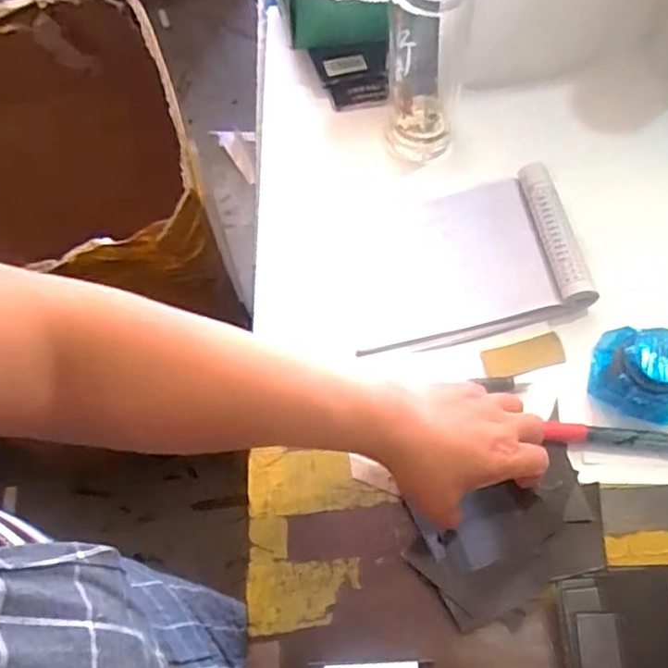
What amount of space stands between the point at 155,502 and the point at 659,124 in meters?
1.09

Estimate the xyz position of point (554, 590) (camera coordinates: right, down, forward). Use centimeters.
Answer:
(16.2, 18.8, 44.4)

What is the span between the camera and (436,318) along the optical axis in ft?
1.87

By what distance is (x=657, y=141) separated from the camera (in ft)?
2.18

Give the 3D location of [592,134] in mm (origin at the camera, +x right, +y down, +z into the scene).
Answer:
(260, -192, 673)

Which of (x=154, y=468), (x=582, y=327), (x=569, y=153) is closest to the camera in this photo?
(x=582, y=327)

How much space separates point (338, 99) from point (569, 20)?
0.778ft

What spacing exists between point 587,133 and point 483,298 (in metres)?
0.23

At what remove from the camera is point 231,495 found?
4.376ft

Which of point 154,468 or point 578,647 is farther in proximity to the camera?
point 154,468

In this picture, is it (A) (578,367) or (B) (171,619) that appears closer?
(B) (171,619)

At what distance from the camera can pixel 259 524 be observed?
0.49m

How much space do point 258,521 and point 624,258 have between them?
398 millimetres

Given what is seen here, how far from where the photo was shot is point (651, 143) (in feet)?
2.17

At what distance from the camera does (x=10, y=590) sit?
0.20 metres

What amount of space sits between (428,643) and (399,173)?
43.3 cm

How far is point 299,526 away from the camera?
19.08 inches

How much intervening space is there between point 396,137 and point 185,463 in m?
0.86

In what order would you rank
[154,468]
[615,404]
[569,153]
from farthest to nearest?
[154,468] > [569,153] > [615,404]

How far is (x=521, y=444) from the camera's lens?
1.440ft

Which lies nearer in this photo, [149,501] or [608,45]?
[608,45]

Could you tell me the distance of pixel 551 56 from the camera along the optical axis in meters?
0.71

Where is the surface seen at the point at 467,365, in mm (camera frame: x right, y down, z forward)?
(115, 29, 554)
